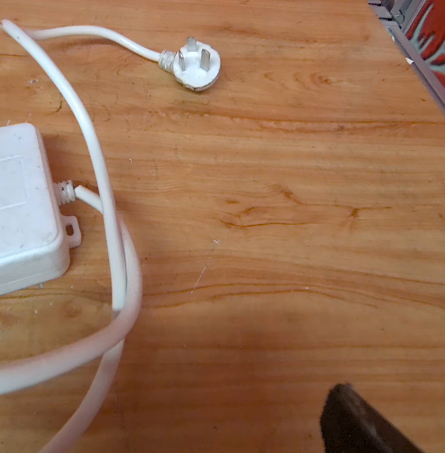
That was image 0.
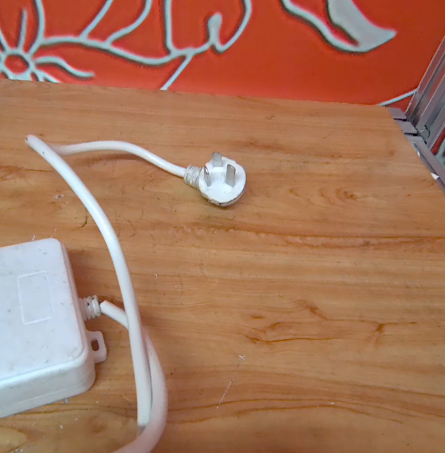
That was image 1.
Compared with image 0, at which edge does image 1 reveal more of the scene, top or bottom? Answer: top
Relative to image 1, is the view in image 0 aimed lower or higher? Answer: lower
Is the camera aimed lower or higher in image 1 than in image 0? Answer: higher
